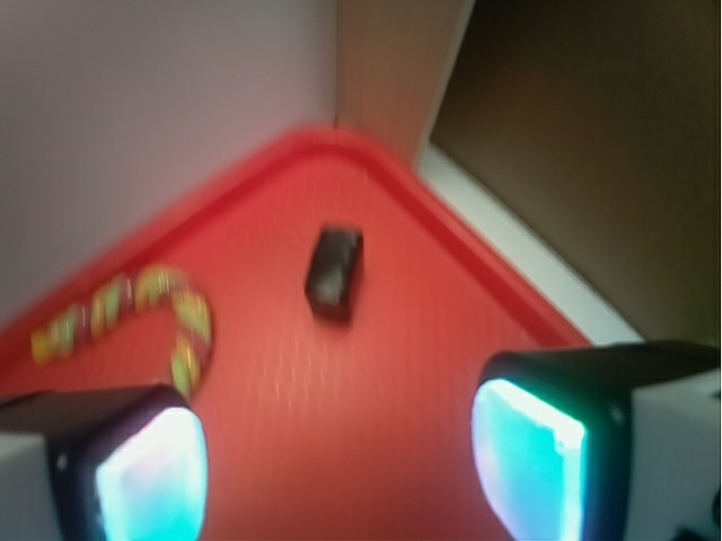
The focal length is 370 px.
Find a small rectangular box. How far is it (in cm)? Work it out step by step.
Location: (336, 262)
Opposite edges: (311, 266), (359, 278)
Size in the image = sqrt((359 - 311)^2 + (278 - 266)^2) = 49 px
Real size: about 2.6 cm
Distance = focal length * real size / size in the image = 370 * 2.6 / 49 = 19.6 cm
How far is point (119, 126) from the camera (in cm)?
18.5
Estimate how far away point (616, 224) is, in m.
0.20
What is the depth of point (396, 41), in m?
0.19
